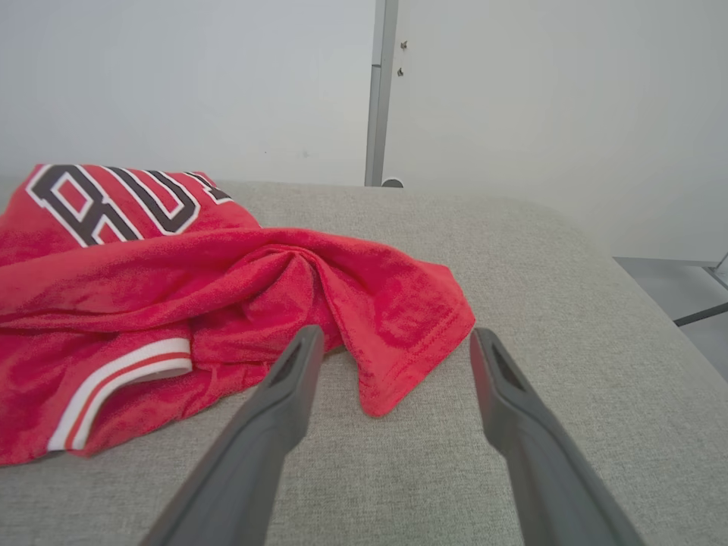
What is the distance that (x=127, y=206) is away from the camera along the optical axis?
197 millimetres

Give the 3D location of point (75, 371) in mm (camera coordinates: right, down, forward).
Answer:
(-128, 44, 174)

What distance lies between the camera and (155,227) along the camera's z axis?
201 mm

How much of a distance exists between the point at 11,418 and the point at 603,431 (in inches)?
11.63

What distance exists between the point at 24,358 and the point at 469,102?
2.269 ft

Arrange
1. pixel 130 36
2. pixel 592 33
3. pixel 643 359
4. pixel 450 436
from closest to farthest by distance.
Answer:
pixel 450 436 → pixel 643 359 → pixel 130 36 → pixel 592 33

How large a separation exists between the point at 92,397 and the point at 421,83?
648 millimetres

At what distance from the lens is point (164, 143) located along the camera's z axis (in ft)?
2.029

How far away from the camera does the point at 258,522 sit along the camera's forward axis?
0.068 metres

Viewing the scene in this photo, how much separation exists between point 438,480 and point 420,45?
638 mm

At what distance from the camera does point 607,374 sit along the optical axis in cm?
24.0

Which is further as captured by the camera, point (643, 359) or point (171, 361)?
point (643, 359)

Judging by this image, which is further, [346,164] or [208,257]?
[346,164]

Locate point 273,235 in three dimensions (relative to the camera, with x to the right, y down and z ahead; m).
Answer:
(-0.046, -0.019, 0.196)

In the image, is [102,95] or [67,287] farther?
[102,95]

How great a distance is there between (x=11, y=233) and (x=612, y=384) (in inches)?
13.35

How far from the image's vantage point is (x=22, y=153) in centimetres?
61.4

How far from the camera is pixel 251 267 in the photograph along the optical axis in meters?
0.188

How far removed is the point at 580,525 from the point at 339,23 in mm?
611

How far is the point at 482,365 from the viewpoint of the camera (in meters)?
0.094

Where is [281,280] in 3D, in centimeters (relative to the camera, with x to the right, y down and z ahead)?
(-4.0, 0.4, 19.1)

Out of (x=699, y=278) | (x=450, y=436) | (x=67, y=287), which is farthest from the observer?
(x=699, y=278)

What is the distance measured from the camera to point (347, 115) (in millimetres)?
606
